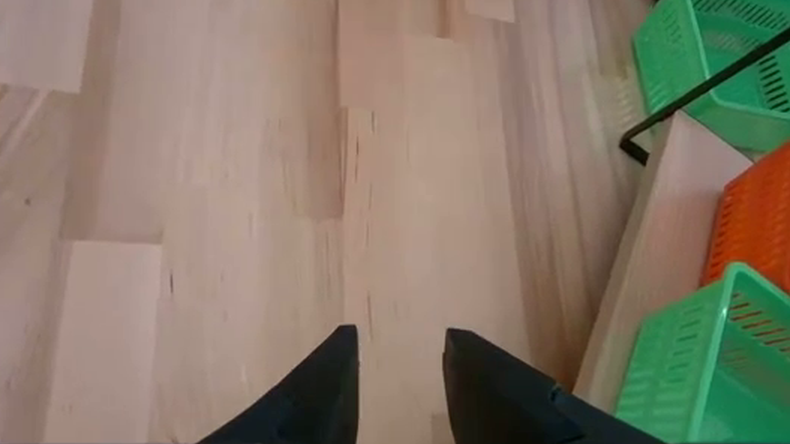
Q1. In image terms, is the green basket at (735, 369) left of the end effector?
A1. Nope

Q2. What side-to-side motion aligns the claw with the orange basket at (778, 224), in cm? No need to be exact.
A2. 20 centimetres to the right

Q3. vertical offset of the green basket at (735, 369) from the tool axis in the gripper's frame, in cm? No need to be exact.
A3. 9 centimetres down

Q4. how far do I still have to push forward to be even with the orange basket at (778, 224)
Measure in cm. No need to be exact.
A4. About 13 centimetres

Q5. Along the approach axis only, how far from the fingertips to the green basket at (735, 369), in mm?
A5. About 123 millimetres

